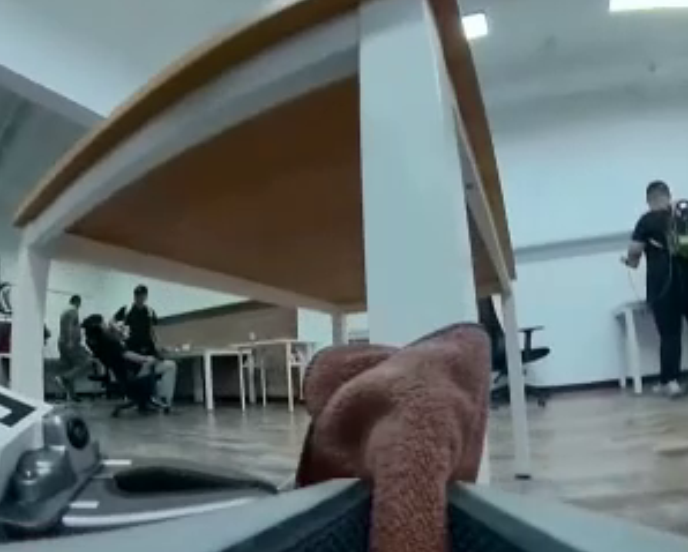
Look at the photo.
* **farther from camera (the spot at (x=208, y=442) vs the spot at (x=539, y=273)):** The spot at (x=539, y=273).
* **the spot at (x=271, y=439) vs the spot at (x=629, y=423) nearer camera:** The spot at (x=629, y=423).
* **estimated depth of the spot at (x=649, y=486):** 66cm.
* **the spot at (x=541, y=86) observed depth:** 295cm.
